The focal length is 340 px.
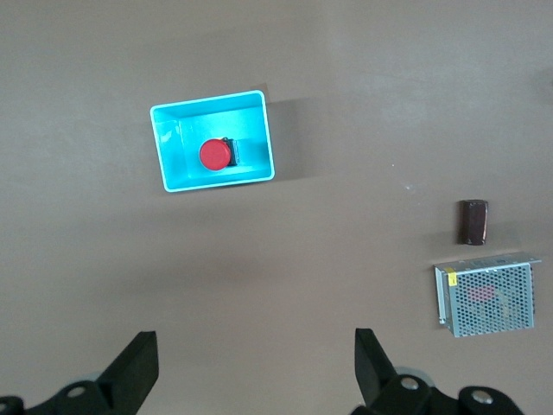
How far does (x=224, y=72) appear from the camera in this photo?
47.1cm

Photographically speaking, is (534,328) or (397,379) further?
(534,328)

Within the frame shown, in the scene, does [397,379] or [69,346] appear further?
[69,346]

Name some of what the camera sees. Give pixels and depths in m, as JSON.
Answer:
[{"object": "bin", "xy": [208, 102], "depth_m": 0.424}, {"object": "button", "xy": [214, 155], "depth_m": 0.419}]

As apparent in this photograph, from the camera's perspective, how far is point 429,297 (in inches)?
20.20

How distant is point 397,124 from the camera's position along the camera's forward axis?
1.535ft

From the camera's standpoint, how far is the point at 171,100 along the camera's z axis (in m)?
0.484

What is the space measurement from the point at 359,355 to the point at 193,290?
17.29 inches

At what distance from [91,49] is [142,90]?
0.091m

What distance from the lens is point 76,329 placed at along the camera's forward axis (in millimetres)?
569

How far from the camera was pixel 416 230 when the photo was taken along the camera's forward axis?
0.495 meters

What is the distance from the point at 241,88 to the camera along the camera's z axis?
47.4cm

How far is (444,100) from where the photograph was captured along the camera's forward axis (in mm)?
457

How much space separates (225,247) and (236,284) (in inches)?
2.49

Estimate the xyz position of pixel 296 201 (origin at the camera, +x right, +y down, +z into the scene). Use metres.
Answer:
(0.026, -0.014, 0.499)

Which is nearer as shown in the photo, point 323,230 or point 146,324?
point 323,230

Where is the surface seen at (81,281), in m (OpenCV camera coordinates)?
(-0.327, 0.116, 0.551)

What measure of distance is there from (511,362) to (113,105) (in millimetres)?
729
